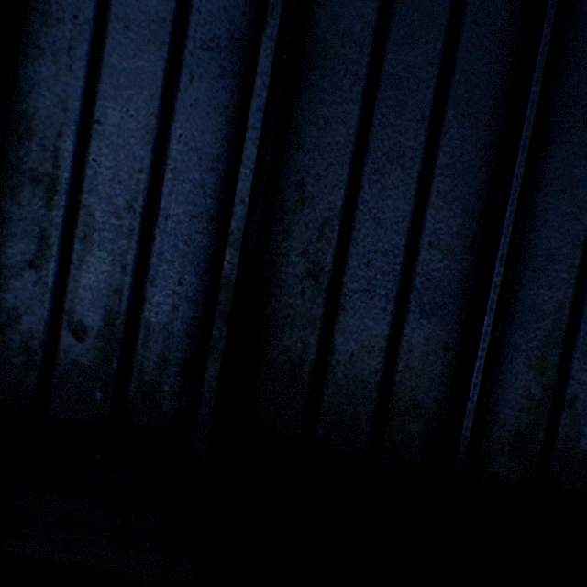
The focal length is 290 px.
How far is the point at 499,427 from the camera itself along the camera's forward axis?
176 centimetres

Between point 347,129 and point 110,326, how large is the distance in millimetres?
1744

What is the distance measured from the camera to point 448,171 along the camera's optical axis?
169cm

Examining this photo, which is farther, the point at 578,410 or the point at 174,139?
the point at 578,410

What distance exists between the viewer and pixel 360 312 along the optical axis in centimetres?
171

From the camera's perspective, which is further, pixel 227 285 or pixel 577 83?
pixel 577 83

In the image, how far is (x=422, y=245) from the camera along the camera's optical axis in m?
1.70

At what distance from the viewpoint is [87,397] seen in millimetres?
1672

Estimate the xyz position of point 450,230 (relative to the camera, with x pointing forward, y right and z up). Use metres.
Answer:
(1.70, 0.91, 0.36)

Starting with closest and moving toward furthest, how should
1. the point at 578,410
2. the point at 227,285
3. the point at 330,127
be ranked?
the point at 227,285 → the point at 330,127 → the point at 578,410

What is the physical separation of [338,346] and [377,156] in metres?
1.11

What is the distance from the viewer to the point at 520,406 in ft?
5.77

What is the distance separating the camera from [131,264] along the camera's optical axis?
5.42ft

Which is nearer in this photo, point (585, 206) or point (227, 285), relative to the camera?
point (227, 285)

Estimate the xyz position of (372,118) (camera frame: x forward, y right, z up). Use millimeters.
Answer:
(1665, 450, 991)

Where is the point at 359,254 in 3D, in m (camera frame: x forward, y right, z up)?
(1.69, 0.38, 0.22)

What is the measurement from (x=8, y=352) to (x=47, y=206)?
2.78 ft

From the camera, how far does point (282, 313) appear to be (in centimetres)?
169

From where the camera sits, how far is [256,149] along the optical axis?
1.53 m

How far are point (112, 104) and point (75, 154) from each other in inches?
13.5

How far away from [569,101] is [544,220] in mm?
695

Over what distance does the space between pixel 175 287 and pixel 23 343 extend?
91 centimetres

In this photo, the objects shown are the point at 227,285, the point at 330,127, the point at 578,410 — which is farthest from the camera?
the point at 578,410
